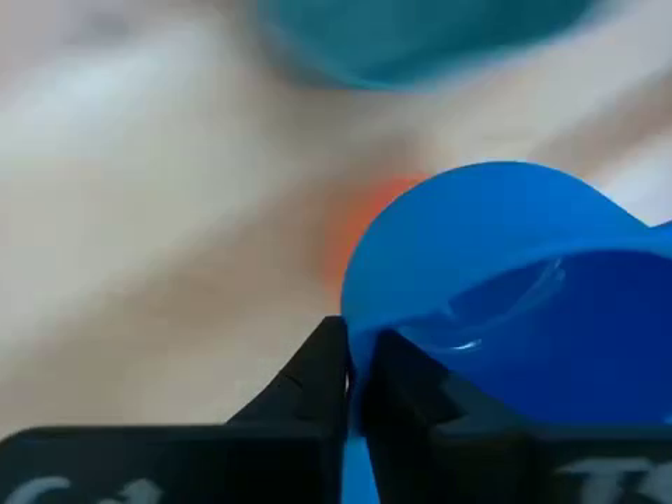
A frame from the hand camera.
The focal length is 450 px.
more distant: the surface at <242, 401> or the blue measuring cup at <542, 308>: the surface at <242, 401>
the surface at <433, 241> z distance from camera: 9.7 cm
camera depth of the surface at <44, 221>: 18.4 cm
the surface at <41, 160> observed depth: 17.9 cm
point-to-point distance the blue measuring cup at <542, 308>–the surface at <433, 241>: 5.7 cm
